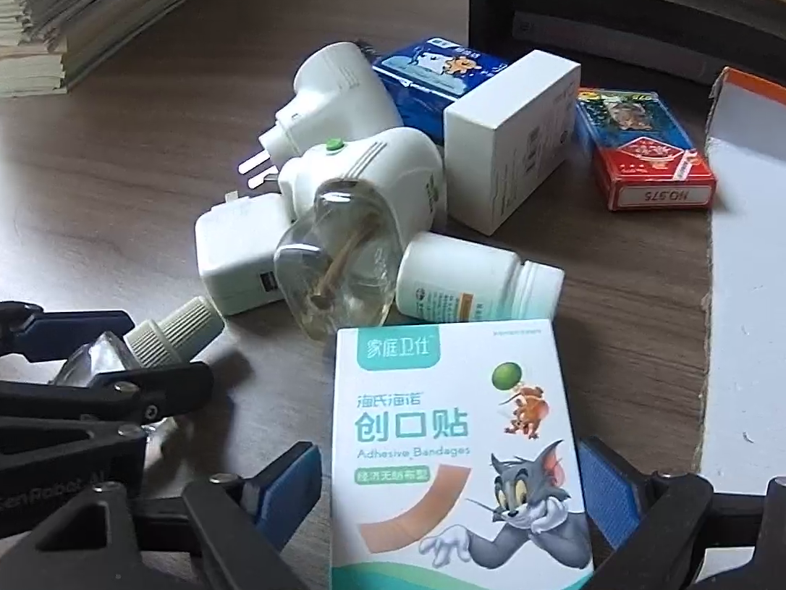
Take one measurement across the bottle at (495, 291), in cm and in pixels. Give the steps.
True span ≈ 5.6 cm
Endpoints: (399, 269), (556, 306)
Span in the image = √((556 − 399)² + (306 − 269)²) = 161 px
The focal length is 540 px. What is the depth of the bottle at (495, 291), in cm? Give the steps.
Depth = focal length × true span / span in the image = 540 × 5.6 / 161 = 18.8 cm
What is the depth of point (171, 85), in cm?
33.9
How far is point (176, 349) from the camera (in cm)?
17.9
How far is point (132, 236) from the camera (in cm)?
24.3
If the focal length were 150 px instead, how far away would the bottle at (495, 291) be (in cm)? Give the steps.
Depth = focal length × true span / span in the image = 150 × 5.6 / 161 = 5.2 cm
